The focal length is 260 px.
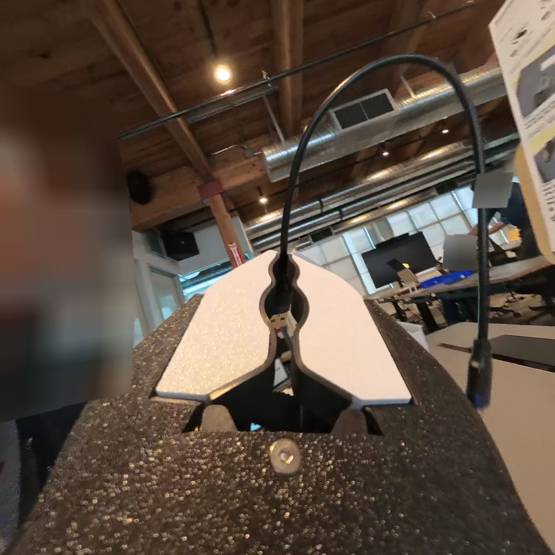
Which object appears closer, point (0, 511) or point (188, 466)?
point (188, 466)

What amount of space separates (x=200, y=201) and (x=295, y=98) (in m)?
1.730

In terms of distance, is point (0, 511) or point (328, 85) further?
point (328, 85)

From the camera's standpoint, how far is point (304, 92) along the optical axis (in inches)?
122.69

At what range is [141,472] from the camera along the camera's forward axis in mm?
49

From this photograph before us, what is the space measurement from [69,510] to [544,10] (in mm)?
695

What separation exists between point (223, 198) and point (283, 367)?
3.147 m

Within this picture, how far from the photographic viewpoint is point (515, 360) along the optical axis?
19.89 inches

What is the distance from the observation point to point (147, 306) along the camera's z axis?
3409mm

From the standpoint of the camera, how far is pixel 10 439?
27.2cm

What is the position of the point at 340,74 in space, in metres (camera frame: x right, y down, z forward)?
(0.745, -2.414, 3.046)

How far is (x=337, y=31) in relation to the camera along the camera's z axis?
100.08 inches

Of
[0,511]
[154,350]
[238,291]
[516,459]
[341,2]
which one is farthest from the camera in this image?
[341,2]

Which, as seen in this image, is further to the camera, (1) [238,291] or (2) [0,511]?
(2) [0,511]

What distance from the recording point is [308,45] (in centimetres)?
257.8

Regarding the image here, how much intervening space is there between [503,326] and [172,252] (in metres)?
4.618

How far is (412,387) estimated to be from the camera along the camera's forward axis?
6.7cm

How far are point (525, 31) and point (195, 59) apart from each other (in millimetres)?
2767

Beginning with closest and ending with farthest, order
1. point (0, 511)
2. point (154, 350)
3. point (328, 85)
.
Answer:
point (154, 350) → point (0, 511) → point (328, 85)

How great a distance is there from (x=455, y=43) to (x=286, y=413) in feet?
15.832

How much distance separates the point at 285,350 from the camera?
1127 millimetres

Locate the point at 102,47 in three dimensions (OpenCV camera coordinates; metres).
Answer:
(-1.373, -1.806, 2.055)

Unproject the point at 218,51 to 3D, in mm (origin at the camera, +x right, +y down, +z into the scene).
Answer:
(-532, -2057, 2359)
